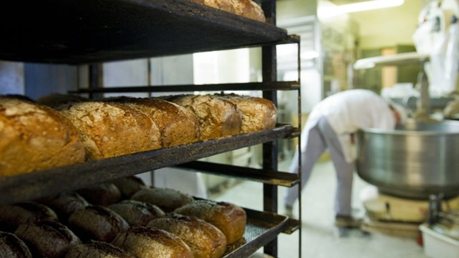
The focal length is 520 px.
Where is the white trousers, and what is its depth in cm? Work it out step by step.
Position in the image: (311, 156)
Edge pixels: (319, 119), (336, 214)
Size in the image = √((336 - 319)² + (214 - 119)²) = 97 px
Physical size ≈ 85.3 cm
Depth = focal length × physical size / size in the image = 520 × 85.3 / 97 = 457.3 cm
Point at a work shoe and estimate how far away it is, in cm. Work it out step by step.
Position in the image: (347, 221)
Edge pixels: (334, 220), (361, 223)
Size in the image = √((361 - 334)² + (223 - 220)²) = 27 px
Physical size ≈ 23.1 cm
Depth = focal length × physical size / size in the image = 520 × 23.1 / 27 = 444.9 cm
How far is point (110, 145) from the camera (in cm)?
181.8
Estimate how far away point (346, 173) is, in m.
4.579
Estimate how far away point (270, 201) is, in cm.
266.0
